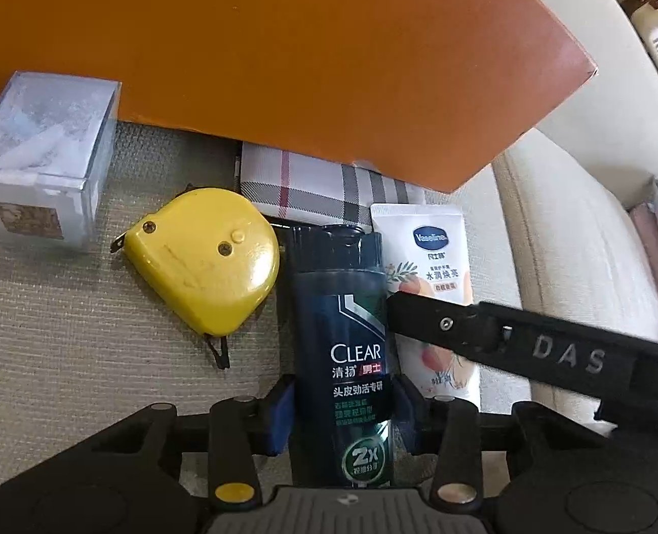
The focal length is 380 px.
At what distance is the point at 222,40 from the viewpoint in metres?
0.11

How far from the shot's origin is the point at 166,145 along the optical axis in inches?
5.96

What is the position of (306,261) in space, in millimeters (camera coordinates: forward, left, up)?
(135, 8, 2)

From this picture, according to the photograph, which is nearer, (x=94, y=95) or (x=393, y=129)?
(x=94, y=95)

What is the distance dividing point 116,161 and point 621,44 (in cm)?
60.2

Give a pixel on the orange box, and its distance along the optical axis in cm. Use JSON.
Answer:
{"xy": [295, 56], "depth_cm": 12.6}

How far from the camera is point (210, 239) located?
0.415 feet

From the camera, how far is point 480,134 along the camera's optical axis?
171mm

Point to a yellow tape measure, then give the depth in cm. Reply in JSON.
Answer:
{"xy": [203, 274], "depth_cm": 12.2}

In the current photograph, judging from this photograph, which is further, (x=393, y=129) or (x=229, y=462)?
(x=393, y=129)

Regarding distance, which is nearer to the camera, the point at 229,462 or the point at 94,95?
the point at 229,462

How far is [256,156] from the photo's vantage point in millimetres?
163

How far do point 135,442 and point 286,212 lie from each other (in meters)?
0.11

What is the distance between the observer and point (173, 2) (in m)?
0.10

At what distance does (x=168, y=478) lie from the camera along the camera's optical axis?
60mm

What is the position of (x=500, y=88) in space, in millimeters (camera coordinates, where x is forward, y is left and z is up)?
(145, -74, 81)

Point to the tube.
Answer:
(426,258)

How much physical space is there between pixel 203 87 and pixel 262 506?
138 mm

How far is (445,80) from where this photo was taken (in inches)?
5.55

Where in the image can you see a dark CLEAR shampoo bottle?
[340,310]

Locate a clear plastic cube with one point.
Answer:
(42, 157)

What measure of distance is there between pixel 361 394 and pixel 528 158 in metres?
0.34
